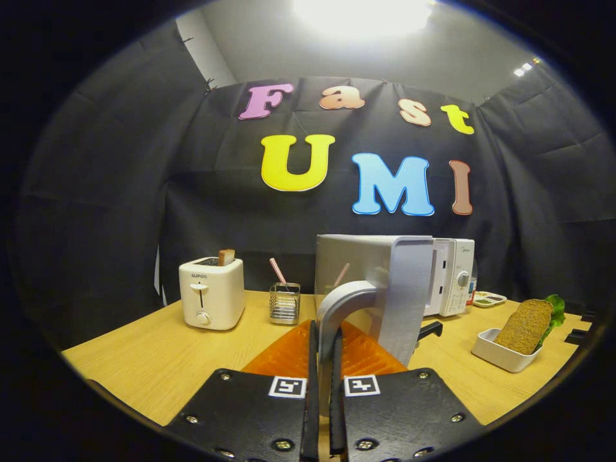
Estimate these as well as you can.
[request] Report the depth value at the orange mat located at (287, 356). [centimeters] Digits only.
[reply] 8.7
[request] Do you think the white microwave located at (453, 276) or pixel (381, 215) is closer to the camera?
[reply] white microwave located at (453, 276)
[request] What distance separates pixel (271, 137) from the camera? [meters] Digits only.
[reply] 0.869
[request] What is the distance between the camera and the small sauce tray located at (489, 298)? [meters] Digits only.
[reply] 0.502
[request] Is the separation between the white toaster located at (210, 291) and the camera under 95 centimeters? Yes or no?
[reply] Yes.
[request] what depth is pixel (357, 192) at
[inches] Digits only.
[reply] 32.0
